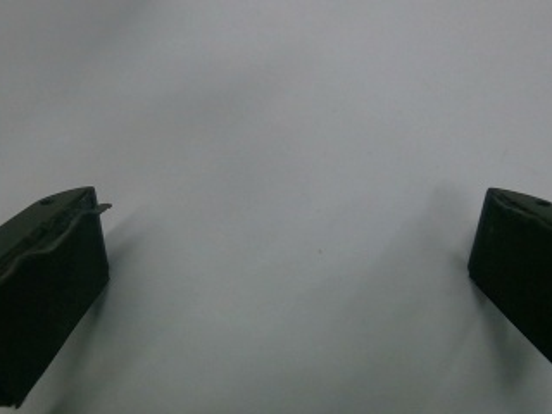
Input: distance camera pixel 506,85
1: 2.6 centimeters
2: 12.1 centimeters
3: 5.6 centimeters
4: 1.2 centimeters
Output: 2
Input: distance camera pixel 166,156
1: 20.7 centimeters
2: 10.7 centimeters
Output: 2
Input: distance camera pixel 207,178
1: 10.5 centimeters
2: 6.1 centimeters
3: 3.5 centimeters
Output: 1
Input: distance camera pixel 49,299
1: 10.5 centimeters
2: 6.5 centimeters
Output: 2
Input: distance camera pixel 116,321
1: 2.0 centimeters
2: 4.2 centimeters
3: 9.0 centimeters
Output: 3
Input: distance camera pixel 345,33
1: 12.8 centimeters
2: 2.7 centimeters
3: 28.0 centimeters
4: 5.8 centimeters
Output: 1
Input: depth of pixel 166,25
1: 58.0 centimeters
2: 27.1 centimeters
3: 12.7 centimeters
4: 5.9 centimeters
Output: 3
